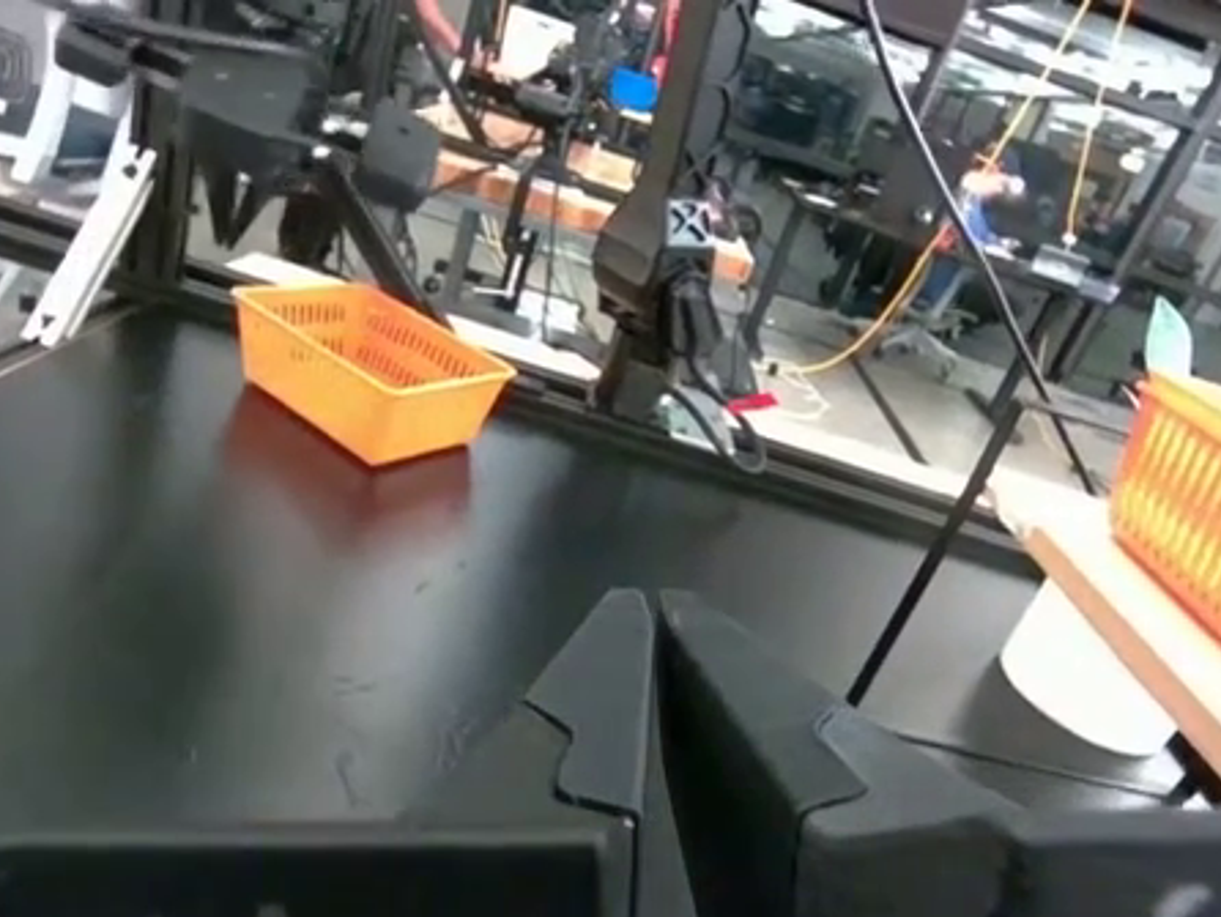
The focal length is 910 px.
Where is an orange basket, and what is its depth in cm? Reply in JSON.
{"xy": [327, 370], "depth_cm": 49.4}
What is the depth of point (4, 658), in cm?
31.1
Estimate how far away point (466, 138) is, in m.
1.520
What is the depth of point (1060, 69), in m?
3.459
